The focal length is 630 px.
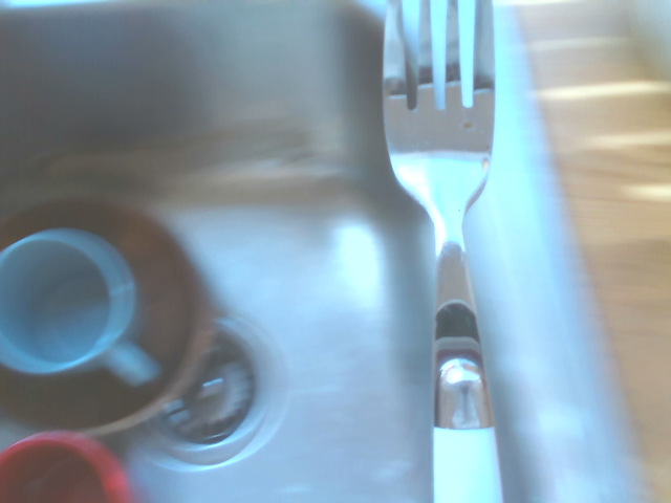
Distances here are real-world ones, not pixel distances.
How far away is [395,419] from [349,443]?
0.122ft

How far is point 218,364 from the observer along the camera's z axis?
0.47m

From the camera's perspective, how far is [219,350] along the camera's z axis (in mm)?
474

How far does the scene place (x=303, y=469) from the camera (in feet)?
1.48

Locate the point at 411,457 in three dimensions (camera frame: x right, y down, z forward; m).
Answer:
(0.053, 0.150, 0.453)

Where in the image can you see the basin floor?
(324, 272)

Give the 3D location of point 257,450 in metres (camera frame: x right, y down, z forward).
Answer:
(-0.057, 0.146, 0.457)

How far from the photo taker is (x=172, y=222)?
50.0 centimetres

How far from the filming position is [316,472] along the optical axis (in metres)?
0.45

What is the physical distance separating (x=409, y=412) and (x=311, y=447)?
0.07 m

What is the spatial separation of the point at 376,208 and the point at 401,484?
0.666ft

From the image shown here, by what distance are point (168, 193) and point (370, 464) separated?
0.26 metres

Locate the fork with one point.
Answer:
(440, 168)

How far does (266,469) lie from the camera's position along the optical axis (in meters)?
0.45

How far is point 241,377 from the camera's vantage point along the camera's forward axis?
18.48 inches

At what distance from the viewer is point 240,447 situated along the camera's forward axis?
18.00 inches
